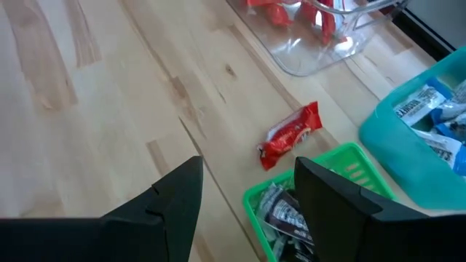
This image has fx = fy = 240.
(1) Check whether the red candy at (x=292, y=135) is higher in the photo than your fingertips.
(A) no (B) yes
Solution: B
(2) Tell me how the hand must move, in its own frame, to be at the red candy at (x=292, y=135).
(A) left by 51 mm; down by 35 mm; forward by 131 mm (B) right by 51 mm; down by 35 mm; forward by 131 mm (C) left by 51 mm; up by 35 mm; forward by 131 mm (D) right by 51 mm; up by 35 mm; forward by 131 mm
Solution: B
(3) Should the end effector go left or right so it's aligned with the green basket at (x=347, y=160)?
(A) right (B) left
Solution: A
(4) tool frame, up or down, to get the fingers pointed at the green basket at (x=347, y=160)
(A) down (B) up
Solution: A
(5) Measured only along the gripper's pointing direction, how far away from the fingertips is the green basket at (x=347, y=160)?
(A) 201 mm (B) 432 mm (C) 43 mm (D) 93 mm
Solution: D
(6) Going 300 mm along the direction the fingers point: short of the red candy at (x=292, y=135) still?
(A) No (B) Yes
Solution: A
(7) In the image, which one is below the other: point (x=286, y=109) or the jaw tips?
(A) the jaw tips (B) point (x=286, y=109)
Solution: A
